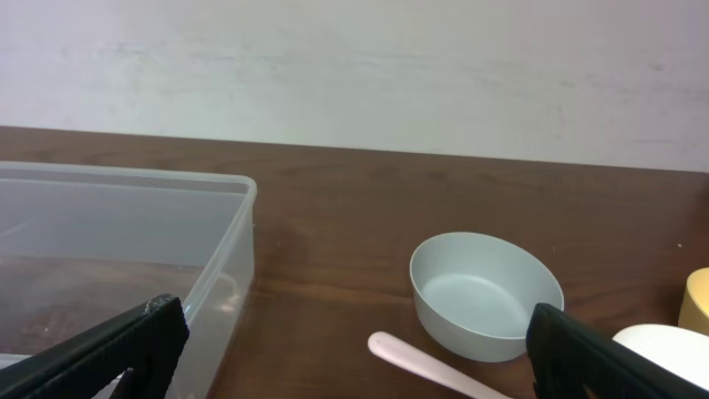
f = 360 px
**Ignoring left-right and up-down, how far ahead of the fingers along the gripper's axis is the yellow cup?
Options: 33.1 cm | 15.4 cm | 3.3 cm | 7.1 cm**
15.4 cm

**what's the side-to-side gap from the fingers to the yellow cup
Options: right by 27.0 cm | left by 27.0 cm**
right by 27.0 cm

